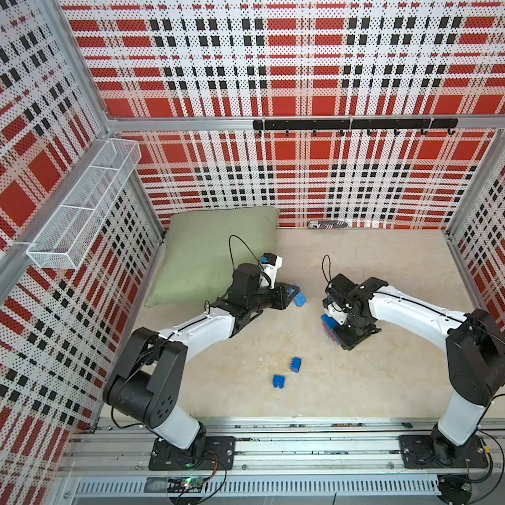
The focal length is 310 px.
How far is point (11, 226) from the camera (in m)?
0.62
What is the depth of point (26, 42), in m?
0.66
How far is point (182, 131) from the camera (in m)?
0.95
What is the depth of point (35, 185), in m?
0.68
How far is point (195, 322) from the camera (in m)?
0.57
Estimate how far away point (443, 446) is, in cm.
65.2
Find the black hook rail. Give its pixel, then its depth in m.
(259, 124), 0.897 m
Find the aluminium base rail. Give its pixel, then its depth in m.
(274, 462), 0.741 m
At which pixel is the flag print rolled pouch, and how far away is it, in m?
(316, 223), 1.234 m
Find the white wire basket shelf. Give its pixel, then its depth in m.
(65, 236), 0.706 m
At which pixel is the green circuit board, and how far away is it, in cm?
(176, 483), 73.1 cm
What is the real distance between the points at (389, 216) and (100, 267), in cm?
103.1
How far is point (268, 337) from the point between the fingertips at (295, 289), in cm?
18.3
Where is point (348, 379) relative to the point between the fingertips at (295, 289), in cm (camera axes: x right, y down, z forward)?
15.1, 25.1, -2.2
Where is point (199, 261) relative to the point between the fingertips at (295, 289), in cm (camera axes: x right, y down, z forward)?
-30.2, -8.0, 8.4
